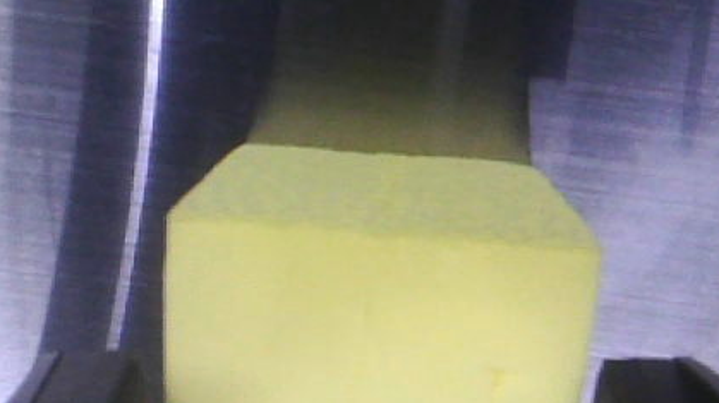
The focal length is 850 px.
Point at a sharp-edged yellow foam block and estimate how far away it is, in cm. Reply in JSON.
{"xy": [378, 321], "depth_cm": 10.5}
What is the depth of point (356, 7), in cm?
16.4
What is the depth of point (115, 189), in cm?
17.4
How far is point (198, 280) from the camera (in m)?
0.109
